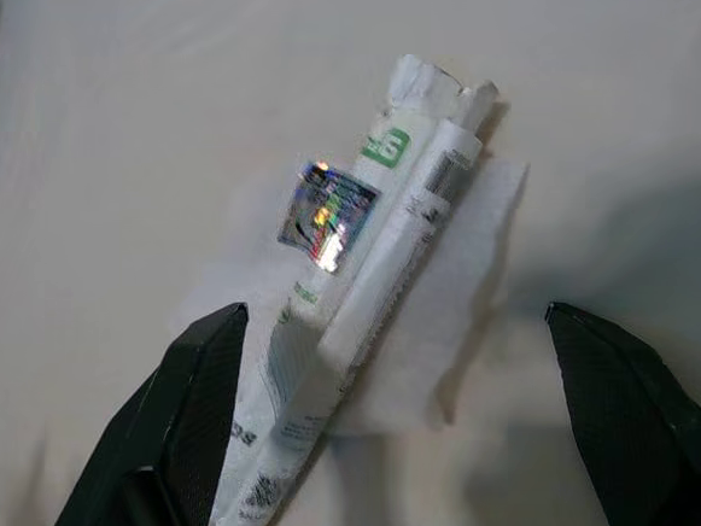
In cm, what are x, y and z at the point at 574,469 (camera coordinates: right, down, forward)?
(4.0, 3.7, 8.6)

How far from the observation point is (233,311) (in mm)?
103

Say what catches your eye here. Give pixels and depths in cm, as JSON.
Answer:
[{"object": "small white rolled packet", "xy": [354, 268], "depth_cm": 11.2}]

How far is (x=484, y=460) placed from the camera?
0.318 feet

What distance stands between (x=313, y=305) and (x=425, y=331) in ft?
0.087

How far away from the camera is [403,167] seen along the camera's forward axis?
0.350ft

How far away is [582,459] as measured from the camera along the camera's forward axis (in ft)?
0.280

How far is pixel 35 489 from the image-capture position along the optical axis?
0.190m

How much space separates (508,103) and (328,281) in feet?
0.182

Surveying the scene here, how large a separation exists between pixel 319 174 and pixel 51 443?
0.518 feet

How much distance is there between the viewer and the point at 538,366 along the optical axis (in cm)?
9.5

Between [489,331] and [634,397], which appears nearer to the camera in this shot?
[634,397]

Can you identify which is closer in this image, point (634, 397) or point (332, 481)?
point (634, 397)

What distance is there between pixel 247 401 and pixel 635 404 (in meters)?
0.084

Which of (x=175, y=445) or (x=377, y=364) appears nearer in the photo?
(x=175, y=445)

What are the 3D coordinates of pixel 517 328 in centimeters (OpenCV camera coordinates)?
(3.4, 1.3, 10.0)

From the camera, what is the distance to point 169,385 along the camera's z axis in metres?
0.075

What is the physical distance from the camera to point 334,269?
0.114 meters
